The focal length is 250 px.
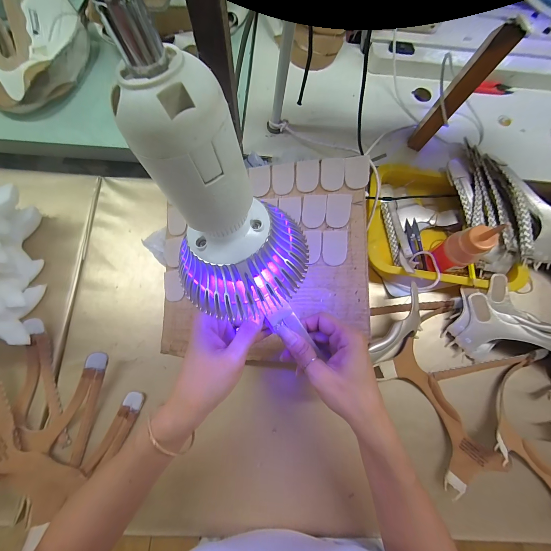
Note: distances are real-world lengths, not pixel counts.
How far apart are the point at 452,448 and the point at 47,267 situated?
2.212 ft

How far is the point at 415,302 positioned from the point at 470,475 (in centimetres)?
24.2

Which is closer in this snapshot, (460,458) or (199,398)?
(199,398)

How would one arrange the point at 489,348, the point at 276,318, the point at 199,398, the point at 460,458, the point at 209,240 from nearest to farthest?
the point at 209,240 → the point at 199,398 → the point at 276,318 → the point at 460,458 → the point at 489,348

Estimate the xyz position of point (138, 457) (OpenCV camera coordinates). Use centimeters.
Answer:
(-12.3, 16.4, 22.9)

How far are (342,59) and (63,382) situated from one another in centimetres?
73.6

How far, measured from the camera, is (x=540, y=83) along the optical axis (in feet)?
1.614

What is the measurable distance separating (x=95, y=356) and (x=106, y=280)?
121 millimetres

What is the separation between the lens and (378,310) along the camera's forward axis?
417 mm

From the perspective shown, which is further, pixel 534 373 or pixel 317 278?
pixel 534 373

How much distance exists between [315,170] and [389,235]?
0.592ft

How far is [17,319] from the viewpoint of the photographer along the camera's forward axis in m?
0.375

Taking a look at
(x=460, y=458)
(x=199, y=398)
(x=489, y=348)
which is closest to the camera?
(x=199, y=398)

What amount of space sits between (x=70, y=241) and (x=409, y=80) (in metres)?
0.682

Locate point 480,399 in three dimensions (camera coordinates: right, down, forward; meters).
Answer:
(0.315, 0.190, 0.391)

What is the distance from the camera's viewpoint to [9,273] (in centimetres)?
36.6

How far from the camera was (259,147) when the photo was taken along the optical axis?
441mm

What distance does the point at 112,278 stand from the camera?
412 millimetres

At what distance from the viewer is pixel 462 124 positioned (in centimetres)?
48.2

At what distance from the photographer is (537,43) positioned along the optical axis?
0.511m

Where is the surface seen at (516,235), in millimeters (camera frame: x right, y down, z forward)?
(368, -61, 389)

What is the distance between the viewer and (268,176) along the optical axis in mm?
384

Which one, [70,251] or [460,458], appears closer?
[460,458]
